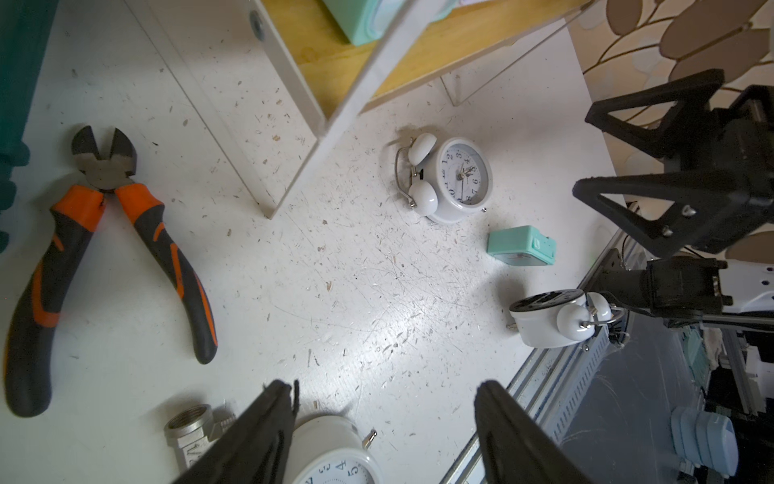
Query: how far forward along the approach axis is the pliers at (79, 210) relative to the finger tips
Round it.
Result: roughly 3 inches
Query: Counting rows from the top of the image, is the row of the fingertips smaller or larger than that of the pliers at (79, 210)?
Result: larger
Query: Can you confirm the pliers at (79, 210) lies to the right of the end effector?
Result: no
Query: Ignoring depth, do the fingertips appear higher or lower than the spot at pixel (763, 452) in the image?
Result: higher
